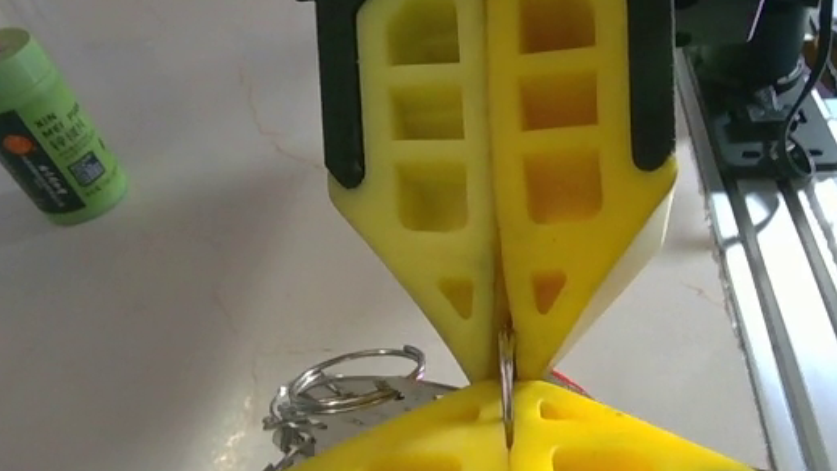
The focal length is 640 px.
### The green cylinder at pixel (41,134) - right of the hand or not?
No

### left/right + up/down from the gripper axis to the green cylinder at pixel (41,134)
It's 25.4 cm left and 5.4 cm down.

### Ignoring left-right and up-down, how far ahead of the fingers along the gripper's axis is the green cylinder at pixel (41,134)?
24.6 cm along the approach axis.

